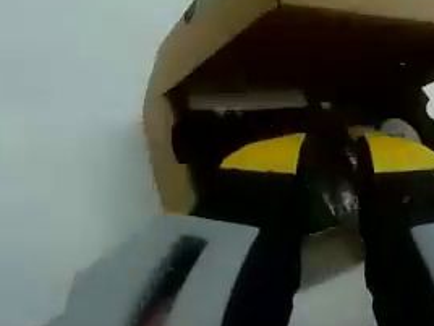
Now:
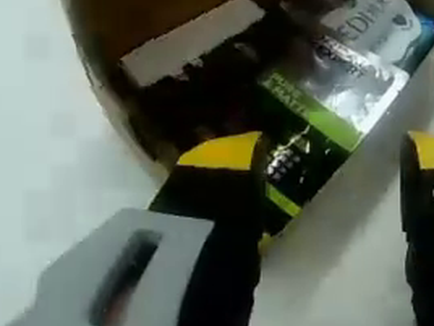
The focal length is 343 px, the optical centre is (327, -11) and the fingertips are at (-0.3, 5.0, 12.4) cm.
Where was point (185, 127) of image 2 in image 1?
[207, 154]
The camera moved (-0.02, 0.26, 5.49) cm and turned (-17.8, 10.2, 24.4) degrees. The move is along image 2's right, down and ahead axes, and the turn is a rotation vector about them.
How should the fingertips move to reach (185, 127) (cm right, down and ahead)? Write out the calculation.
Match in image 1: (207, 154)
Lens distortion: too large to triangulate
Depth by eye ~ 17.0 cm
Right of the camera ~ -8.0 cm
Down from the camera ~ 7.8 cm
Offset = (right, down, depth) - fingertips = (-8.0, 7.8, 17.0) - (-0.3, 5.0, 12.4) = (-7.7, 2.8, 4.6) cm
Is that point where the fingertips would close? no
